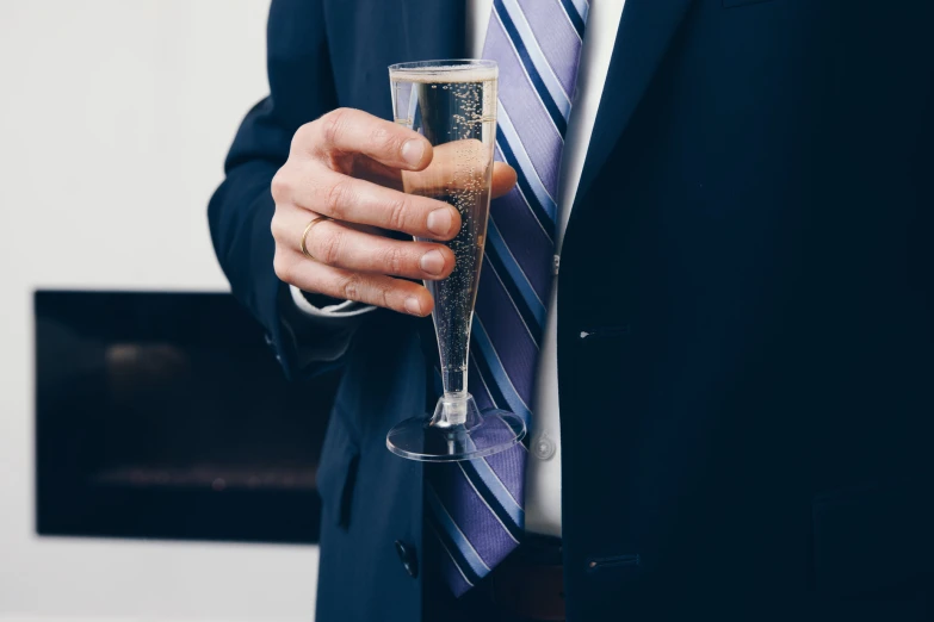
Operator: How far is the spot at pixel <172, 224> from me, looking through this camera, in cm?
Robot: 155 cm
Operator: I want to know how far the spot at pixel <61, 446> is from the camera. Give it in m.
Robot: 1.60 m
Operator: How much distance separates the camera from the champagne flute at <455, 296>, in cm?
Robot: 58 cm
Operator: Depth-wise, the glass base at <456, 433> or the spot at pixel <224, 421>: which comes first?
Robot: the glass base at <456, 433>
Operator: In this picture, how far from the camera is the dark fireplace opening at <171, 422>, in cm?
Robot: 159 cm
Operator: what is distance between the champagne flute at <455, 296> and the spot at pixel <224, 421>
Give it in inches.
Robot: 42 in
